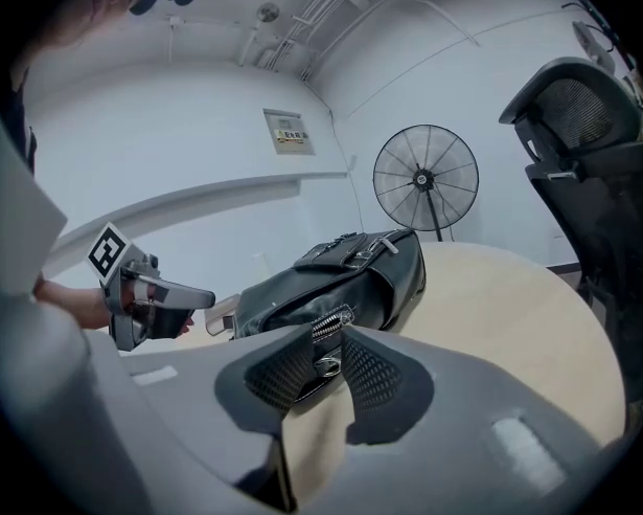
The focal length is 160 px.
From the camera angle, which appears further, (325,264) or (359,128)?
(359,128)

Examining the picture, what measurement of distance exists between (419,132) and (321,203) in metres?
1.000

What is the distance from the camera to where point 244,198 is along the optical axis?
1.084 meters

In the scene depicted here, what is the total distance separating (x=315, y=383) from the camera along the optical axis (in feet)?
0.441

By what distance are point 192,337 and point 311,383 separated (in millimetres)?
505

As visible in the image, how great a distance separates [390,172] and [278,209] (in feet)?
3.111

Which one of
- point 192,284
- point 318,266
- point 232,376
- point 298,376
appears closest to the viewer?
point 232,376

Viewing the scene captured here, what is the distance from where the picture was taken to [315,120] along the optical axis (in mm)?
1409

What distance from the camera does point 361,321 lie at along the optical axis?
159 millimetres

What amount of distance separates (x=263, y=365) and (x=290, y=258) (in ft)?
4.028

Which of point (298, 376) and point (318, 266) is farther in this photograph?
point (318, 266)

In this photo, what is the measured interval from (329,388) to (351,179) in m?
1.842

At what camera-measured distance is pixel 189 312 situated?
18.3 centimetres

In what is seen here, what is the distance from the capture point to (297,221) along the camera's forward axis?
4.373ft

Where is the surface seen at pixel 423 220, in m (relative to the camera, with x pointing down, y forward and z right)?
(-0.282, 1.063, 0.791)

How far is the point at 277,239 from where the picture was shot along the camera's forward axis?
1.223 m

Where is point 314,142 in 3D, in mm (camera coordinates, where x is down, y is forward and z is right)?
(-1157, 1374, -81)

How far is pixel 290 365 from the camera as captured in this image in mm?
86

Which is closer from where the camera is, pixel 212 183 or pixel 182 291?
pixel 182 291

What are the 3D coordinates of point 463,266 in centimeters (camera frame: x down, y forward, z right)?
(2.2, 26.0, 29.5)

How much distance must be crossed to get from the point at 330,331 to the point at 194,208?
1198mm

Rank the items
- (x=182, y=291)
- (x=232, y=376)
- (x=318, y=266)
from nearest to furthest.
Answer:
1. (x=232, y=376)
2. (x=182, y=291)
3. (x=318, y=266)

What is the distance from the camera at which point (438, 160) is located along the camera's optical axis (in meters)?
0.792
